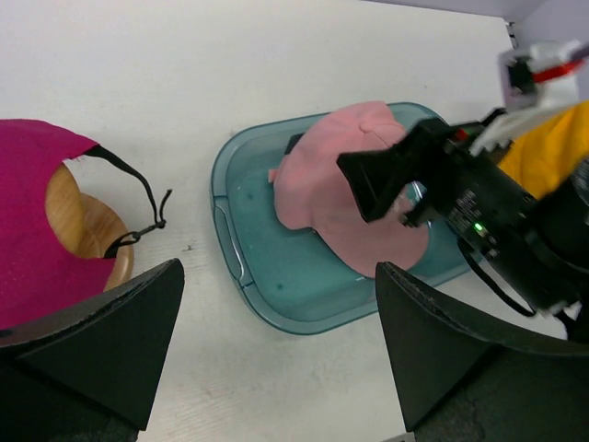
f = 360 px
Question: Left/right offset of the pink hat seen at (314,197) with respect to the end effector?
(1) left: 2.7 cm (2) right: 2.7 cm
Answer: 2

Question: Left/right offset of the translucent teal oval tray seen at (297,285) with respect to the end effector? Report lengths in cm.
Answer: right: 0.9 cm

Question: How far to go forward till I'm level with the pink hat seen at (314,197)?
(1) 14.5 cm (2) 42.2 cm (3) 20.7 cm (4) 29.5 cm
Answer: 3

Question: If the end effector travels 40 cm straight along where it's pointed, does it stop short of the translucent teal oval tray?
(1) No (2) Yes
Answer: 1

